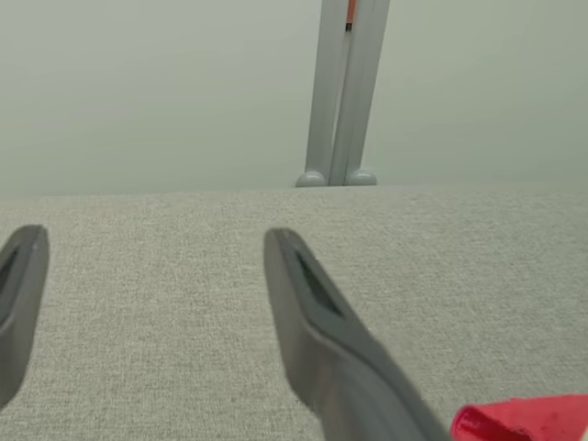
The surface at [541, 271] is at a depth of 35.6 centimetres.
Checking the surface at [539, 437] against the surface at [555, 29], the farther from the camera turns out to be the surface at [555, 29].
Behind the surface at [100, 275], at a greater camera distance, sits the surface at [212, 6], by 31.7 centimetres.
The distance from the camera to the surface at [187, 418] is 22.8 centimetres.
The 3D distance between the surface at [539, 437] and the surface at [555, 29] comes to 65.7 centimetres.
In camera coordinates, the surface at [178, 398] has a depth of 23.6 centimetres.
The distance separating the surface at [178, 398] and the surface at [541, 271] is roughly 22.8 centimetres.
